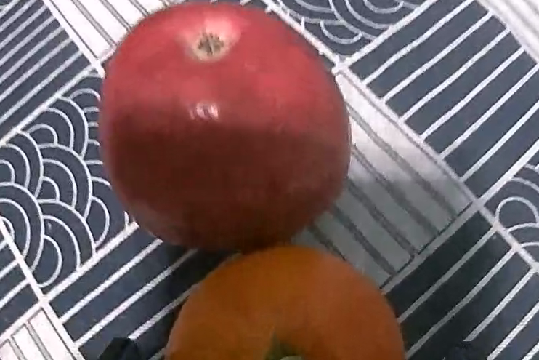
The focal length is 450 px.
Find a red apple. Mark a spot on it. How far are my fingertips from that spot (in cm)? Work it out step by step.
Where the fingertips would meet: pixel (295, 353), depth ~ 12.9 cm
Red apple: pixel (224, 115), depth ~ 9.8 cm
Ahead = object depth - fingertip depth = 9.8 - 12.9 = -3.1 cm
Right of the fingertips ~ -1.6 cm
Down from the fingertips ~ -6.2 cm
Distance = sqrt(ahead**2 + right**2 + down**2) = sqrt((-3.1)**2 + (-1.6)**2 + (-6.2)**2) = 7.1 cm
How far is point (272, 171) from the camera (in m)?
0.103
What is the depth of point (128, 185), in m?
0.108
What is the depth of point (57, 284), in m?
0.150
